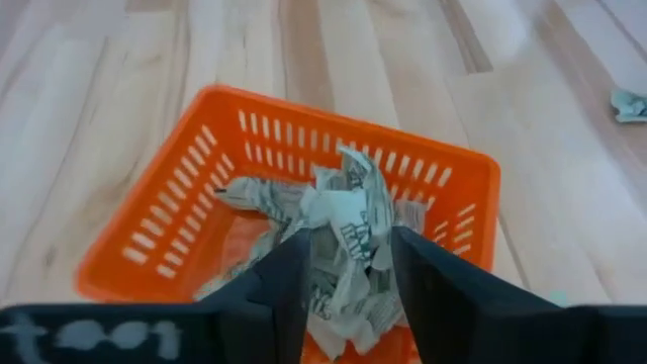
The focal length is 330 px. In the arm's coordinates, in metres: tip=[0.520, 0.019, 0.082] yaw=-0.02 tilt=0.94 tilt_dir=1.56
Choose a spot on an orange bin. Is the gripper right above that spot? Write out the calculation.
Orange bin: pixel (246, 134)
Where the gripper would land: (350, 279)
Offset right in the image ≈ -0.057 m
Offset up in the image ≈ 0.085 m
Image right, in the arm's axes = (cos(yaw), sin(yaw)) = (cos(-0.02), sin(-0.02)) = (1.000, -0.020)
Image up, in the arm's axes = (-sin(yaw), cos(yaw)) = (0.020, 1.000)
Move = offset right · image right + offset up · image up = -0.057 · (1.000, -0.020) + 0.085 · (0.020, 1.000) = (-0.055, 0.086) m
Goal = tip + move = (0.520, 0.019) + (-0.055, 0.086) = (0.465, 0.105) m
Distance to move = √((-0.055)² + 0.086²) = 0.102 m
Lined up (within 0.02 m)? 0.102 ≥ 0.02, so no
